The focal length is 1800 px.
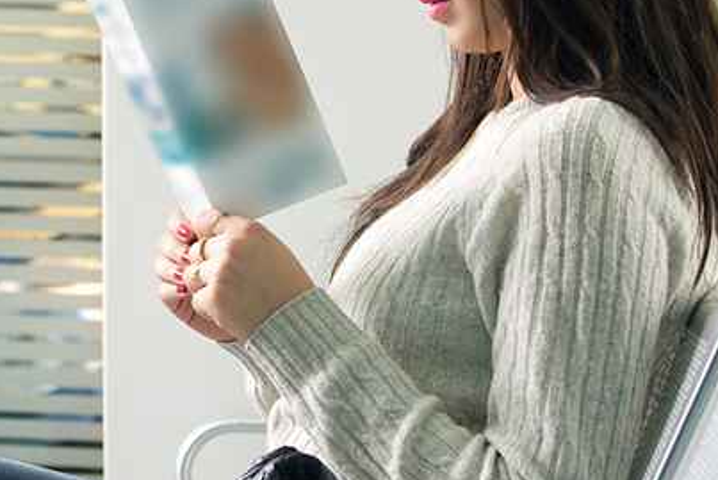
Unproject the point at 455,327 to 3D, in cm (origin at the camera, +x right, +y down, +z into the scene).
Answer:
(8, 7, 142)

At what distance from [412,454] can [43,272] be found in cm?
176

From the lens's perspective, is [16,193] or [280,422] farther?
[16,193]

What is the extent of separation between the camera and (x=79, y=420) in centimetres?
298

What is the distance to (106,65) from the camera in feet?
7.04

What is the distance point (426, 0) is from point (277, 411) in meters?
0.38

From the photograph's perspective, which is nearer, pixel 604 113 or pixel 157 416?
pixel 604 113

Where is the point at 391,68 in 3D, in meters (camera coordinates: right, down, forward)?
(0.04, -0.21, 2.22)

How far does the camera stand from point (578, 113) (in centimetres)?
135

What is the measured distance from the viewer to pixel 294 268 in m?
1.38

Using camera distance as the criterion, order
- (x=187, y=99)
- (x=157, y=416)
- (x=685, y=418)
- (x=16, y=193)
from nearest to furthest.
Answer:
1. (x=685, y=418)
2. (x=187, y=99)
3. (x=157, y=416)
4. (x=16, y=193)

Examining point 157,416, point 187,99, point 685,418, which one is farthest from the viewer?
point 157,416

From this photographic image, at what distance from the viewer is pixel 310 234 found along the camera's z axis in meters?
2.24

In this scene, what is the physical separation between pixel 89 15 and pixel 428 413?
68.7 inches

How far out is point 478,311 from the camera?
4.69 feet

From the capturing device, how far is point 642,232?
1.31 m

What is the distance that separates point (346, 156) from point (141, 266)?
0.95 ft

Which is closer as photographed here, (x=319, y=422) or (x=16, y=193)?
(x=319, y=422)

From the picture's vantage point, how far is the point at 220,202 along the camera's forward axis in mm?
1485

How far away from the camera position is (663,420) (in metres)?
1.33

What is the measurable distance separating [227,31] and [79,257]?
1.57 meters

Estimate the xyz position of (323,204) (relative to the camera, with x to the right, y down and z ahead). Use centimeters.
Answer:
(-4, -4, 224)

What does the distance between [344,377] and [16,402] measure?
1.74 meters
